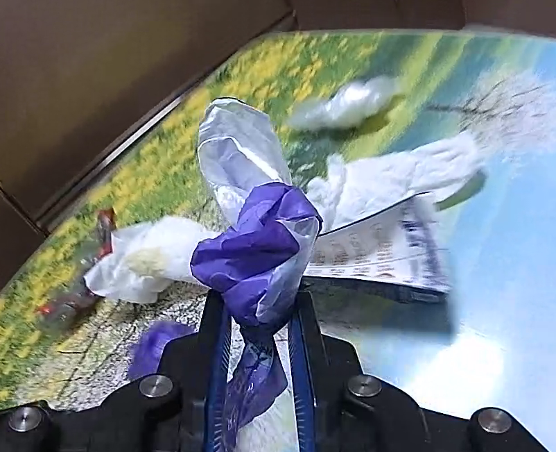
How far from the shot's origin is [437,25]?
38.64 inches

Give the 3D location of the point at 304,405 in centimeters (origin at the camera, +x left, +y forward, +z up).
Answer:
(-0.6, 8.2, -3.7)

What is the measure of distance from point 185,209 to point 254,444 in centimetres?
22.5

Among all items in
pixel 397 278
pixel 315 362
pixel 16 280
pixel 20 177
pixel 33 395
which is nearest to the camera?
pixel 315 362

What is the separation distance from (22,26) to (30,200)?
0.247m

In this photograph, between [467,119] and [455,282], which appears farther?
[467,119]

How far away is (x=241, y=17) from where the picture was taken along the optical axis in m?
0.646

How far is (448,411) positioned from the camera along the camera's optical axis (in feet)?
0.599

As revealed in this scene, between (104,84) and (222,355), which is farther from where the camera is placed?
(104,84)

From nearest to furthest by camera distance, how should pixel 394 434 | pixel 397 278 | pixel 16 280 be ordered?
pixel 394 434
pixel 397 278
pixel 16 280

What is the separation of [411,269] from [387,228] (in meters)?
0.025

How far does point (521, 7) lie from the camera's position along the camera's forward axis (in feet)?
2.905

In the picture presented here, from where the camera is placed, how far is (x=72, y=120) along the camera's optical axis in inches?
21.32

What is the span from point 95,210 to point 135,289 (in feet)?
0.642

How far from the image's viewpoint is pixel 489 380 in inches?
7.20

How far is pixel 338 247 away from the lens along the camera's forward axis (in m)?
0.229

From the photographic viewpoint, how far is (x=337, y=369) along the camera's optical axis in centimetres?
8.8

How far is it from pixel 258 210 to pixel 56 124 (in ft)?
1.736

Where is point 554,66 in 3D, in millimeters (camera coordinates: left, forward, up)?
(-242, 295, 132)

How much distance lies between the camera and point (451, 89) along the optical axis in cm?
33.3

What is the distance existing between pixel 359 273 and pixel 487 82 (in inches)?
8.74

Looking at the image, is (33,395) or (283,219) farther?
(33,395)

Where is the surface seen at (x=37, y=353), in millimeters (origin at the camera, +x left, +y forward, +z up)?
(212, 327, -118)
